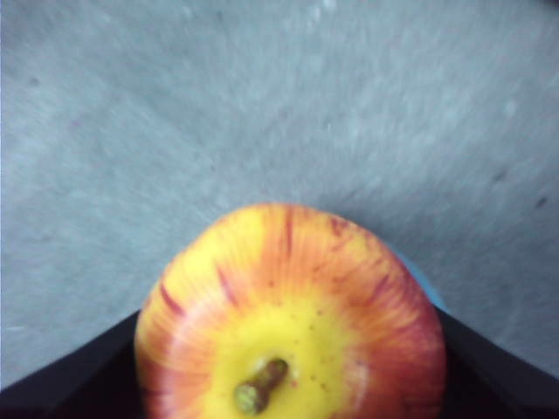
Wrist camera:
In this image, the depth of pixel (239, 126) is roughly 22.6 cm.
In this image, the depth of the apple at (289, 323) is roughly 7.4 cm.
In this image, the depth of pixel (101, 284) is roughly 20.8 cm.
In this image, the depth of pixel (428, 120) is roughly 21.9 cm.
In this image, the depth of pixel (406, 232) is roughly 20.4 cm.
